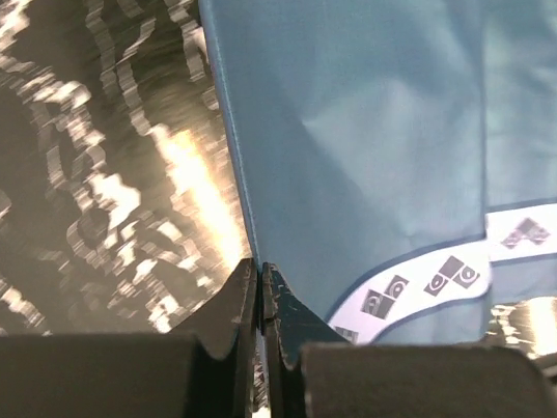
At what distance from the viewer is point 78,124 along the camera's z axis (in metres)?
0.283

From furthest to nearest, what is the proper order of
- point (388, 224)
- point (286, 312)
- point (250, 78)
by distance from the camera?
point (388, 224)
point (250, 78)
point (286, 312)

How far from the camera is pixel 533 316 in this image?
14.66 inches

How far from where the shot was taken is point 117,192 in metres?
0.302

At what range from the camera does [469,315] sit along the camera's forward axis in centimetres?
34.2

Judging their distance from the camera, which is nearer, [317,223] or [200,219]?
[317,223]

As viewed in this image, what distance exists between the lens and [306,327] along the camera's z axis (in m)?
0.084

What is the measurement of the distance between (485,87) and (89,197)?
0.301 metres

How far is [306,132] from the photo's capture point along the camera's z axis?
262 mm

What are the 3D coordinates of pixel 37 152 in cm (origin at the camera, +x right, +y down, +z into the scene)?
(-17.5, -4.1, 28.7)

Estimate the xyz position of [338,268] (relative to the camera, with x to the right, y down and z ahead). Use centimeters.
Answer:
(4.4, 4.3, 29.6)

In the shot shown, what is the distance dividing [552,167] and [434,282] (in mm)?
127

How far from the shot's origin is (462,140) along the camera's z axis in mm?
297

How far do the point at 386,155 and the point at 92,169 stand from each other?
21.2cm

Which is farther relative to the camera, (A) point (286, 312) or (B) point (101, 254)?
(B) point (101, 254)

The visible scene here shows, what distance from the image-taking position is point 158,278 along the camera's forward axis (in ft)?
1.081

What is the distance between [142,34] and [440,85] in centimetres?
20.3

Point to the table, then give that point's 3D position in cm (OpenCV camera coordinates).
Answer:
(68,171), at (-15.5, -2.8, 29.3)
